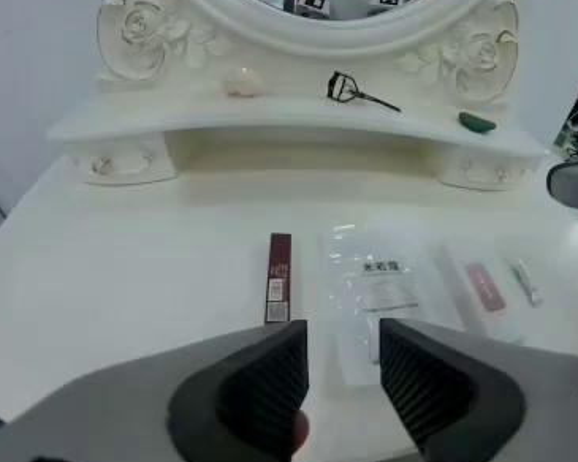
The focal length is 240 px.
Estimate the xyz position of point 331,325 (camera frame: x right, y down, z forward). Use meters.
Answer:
(0.032, 0.077, 0.187)

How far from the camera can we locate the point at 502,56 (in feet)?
0.732

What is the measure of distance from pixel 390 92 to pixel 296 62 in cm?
15.0

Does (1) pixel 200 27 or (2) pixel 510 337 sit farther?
(1) pixel 200 27

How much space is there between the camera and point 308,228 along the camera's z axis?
258 millimetres

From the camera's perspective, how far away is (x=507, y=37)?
200 mm

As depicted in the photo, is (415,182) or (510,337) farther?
(415,182)

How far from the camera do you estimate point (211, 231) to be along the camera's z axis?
258 millimetres

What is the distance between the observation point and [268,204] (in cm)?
28.3

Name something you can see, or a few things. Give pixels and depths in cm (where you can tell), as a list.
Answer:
- slim dark red box [279,277]: 19.7 cm
- clear packet [371,284]
- raised shelf [152,127]: 24.7 cm
- small white tube [524,284]: 18.8 cm
- pink sachet [483,287]: 18.2 cm
- eyelash curler [352,92]: 26.9 cm

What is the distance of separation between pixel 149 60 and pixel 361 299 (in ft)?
1.357

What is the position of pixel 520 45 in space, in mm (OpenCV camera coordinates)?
(362, -304, 205)

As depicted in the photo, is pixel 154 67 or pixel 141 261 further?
pixel 154 67

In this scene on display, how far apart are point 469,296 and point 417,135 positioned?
19.3 centimetres

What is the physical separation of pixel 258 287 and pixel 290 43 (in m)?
0.298

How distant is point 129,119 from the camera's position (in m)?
0.252

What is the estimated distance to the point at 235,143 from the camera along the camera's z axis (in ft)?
1.236

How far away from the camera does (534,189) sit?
0.303 meters
